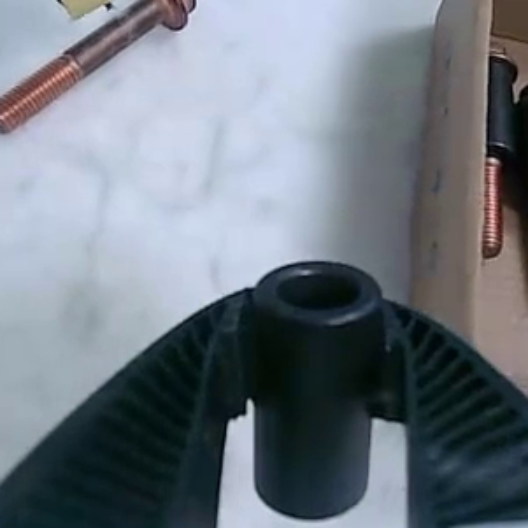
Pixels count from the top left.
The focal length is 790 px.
Which has the larger depth value, the upright black sleeve or the cardboard box?
the cardboard box
How big is the upright black sleeve along its longest side? A rough figure will do.
4 centimetres
How wide do my fingers need to spread to hold the upright black sleeve? A rough figure will do.
2 centimetres
